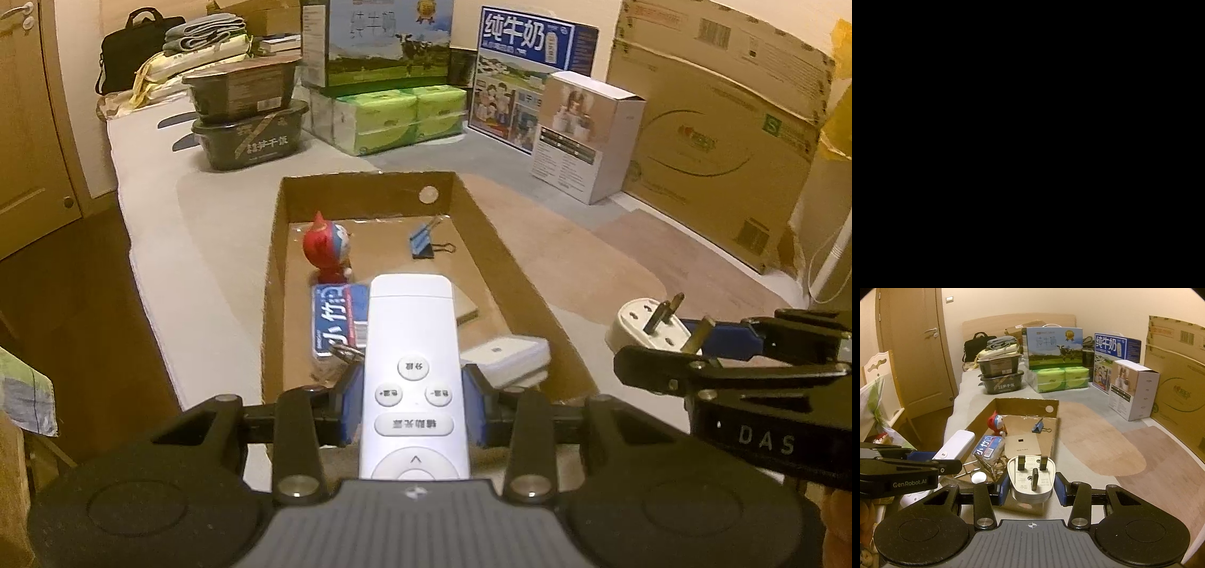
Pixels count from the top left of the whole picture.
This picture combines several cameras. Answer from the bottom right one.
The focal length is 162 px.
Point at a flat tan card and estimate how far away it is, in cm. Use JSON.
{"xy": [1022, 444], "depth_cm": 40.6}
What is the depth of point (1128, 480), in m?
0.300
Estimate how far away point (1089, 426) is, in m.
0.475
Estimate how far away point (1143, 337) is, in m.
0.857
